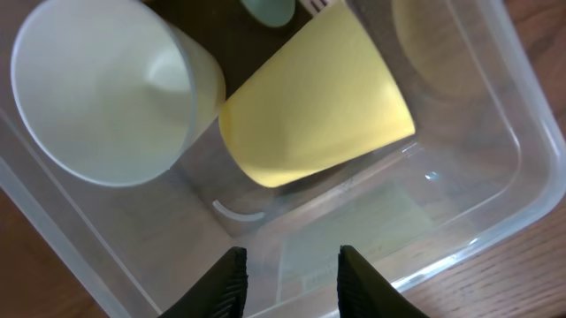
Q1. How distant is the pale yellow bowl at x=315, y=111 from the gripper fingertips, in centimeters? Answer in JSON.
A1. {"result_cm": 6.5}

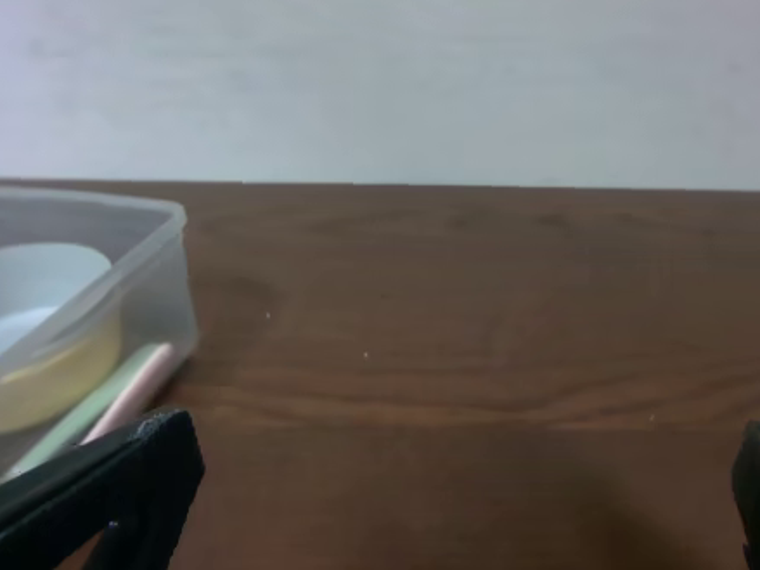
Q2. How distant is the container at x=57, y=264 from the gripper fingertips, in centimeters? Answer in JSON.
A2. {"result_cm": 34.5}

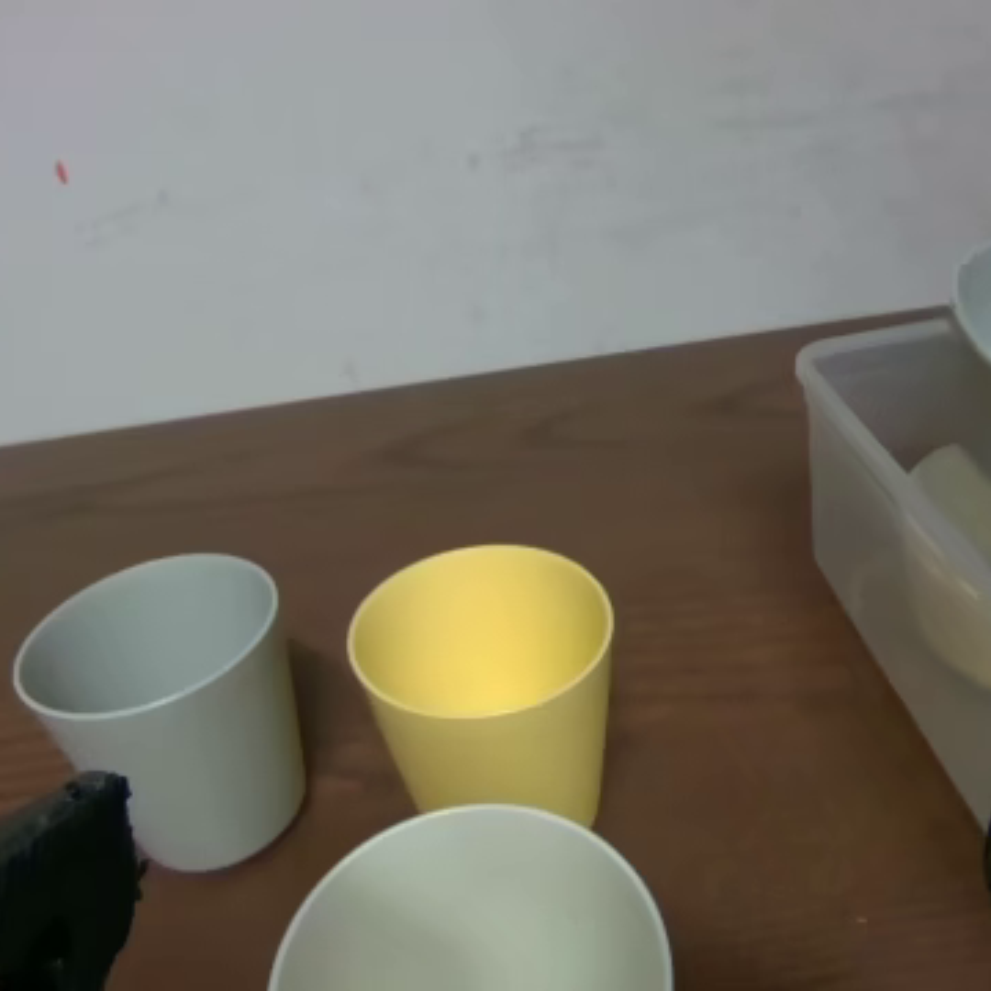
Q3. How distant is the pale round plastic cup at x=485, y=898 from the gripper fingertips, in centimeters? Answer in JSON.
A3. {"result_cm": 13.3}

